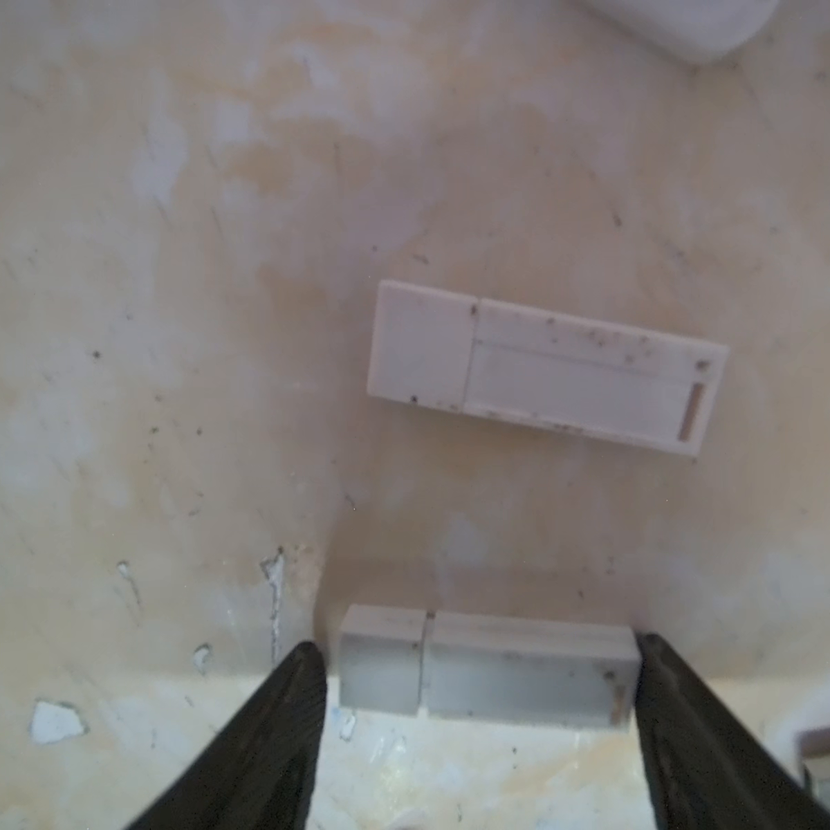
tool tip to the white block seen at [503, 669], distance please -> 0.9 centimeters
